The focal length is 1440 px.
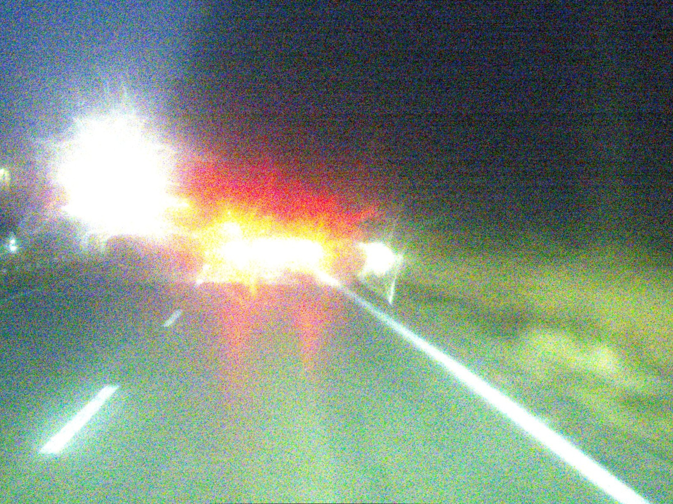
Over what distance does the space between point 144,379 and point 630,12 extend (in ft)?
42.7

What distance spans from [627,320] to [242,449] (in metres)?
8.33

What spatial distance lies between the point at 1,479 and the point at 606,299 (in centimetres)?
1224

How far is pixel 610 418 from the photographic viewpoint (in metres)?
10.5

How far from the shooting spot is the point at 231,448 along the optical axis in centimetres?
958

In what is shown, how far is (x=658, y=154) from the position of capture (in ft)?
78.0

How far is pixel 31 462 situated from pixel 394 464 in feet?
7.64

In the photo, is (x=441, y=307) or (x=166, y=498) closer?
(x=166, y=498)

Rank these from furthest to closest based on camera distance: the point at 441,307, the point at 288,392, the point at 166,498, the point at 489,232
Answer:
1. the point at 489,232
2. the point at 441,307
3. the point at 288,392
4. the point at 166,498

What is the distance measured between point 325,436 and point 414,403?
6.35 ft

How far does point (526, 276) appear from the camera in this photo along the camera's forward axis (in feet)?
86.5

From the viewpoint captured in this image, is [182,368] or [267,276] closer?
[182,368]

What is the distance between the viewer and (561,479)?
8.65m

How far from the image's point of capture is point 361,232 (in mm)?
29463

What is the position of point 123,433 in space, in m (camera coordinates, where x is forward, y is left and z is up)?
(10.58, 1.57, -1.33)

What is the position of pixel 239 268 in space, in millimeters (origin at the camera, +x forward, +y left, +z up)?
(29350, 1980, -325)

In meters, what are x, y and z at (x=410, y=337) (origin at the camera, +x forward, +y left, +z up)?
(18.48, -0.95, -1.08)

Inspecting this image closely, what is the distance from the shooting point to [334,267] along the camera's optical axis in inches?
1162

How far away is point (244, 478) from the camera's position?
862 cm

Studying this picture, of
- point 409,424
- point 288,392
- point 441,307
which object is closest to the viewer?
point 409,424

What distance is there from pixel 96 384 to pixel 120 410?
1.37 meters

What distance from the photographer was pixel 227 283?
29.3 meters

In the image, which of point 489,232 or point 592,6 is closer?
point 592,6
